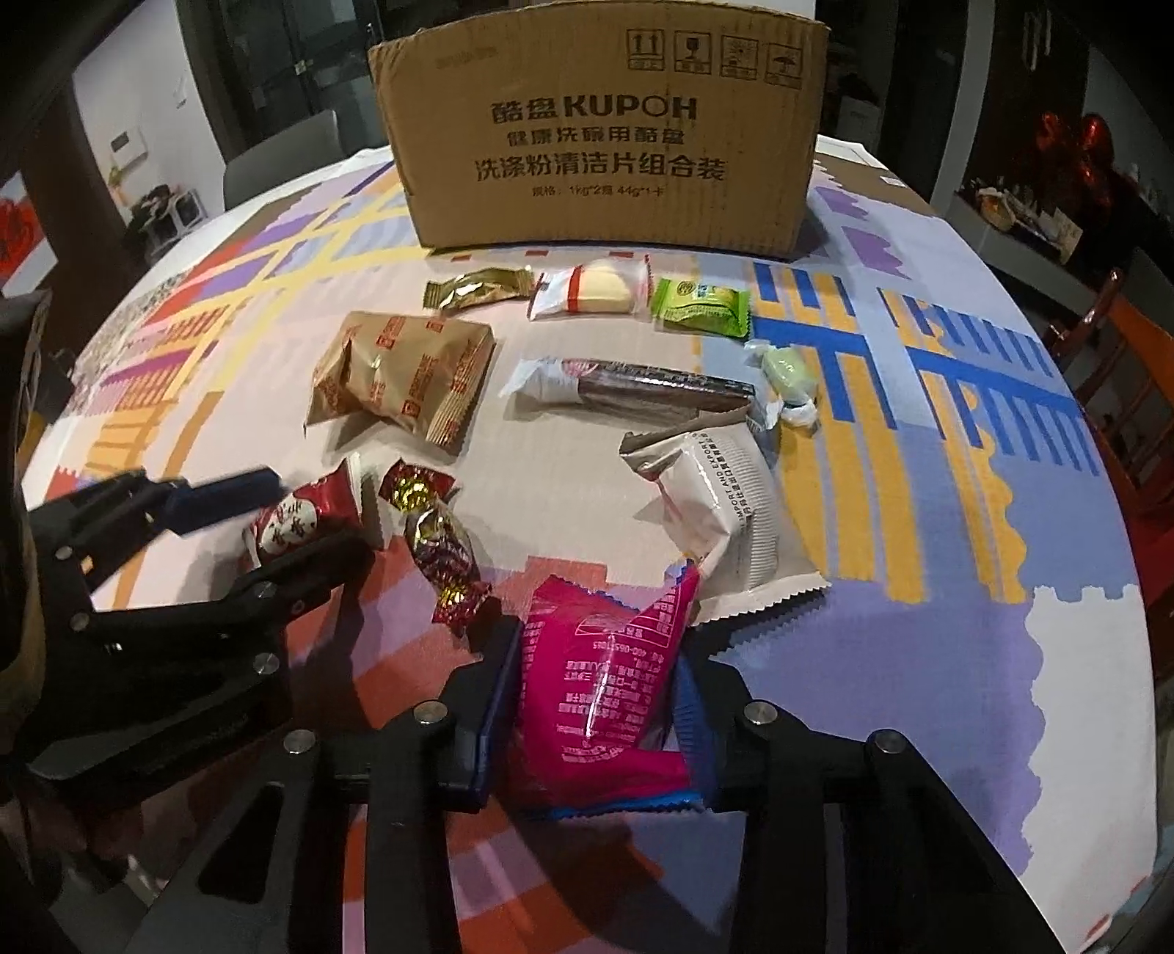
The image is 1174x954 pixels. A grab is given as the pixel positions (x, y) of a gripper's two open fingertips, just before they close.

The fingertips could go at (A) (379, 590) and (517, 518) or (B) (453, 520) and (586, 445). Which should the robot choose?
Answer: A

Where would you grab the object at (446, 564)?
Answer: [[401, 598], [511, 547]]

